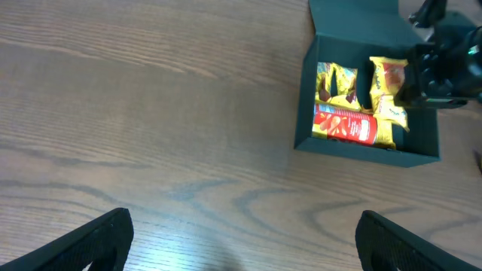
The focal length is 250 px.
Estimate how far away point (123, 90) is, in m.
0.438
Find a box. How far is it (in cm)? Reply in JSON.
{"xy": [364, 31], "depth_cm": 42.5}
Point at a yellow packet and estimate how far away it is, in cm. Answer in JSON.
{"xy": [388, 76], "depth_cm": 38.9}
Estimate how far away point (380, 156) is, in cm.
37.7
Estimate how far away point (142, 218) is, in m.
0.377
